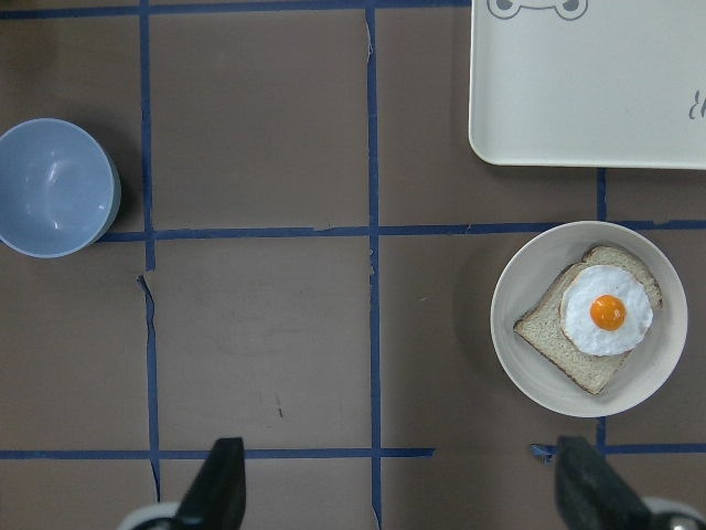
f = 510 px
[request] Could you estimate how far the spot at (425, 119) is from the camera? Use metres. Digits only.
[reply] 0.538
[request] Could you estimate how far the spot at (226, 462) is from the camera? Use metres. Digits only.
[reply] 0.130
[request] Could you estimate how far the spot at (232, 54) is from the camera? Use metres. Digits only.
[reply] 0.539
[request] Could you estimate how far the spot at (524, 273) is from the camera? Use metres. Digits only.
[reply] 0.528
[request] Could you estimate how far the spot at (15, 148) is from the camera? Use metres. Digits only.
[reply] 0.512
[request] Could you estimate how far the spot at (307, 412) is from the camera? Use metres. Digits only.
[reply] 0.548
